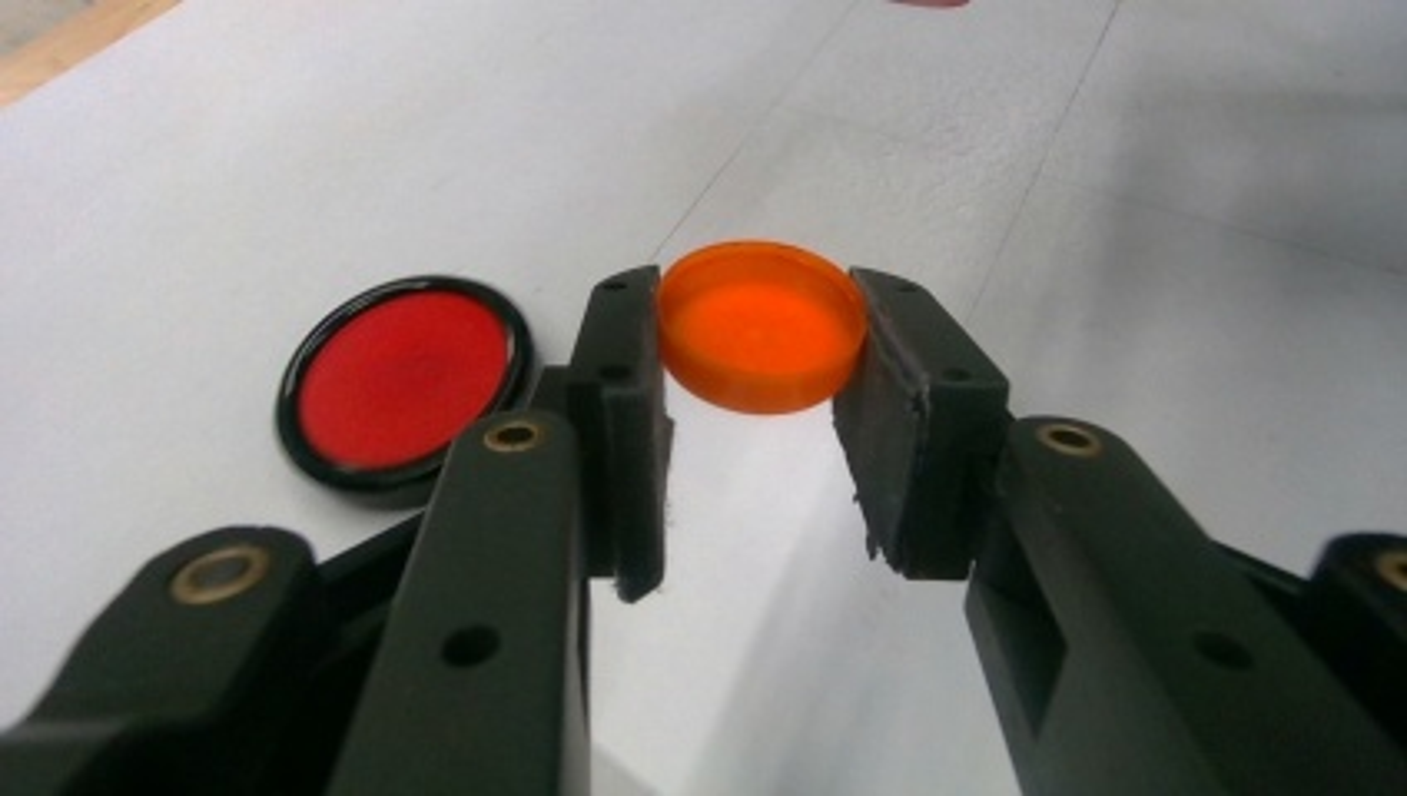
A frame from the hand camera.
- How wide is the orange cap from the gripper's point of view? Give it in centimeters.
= 2.3
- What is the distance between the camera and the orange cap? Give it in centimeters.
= 8.6
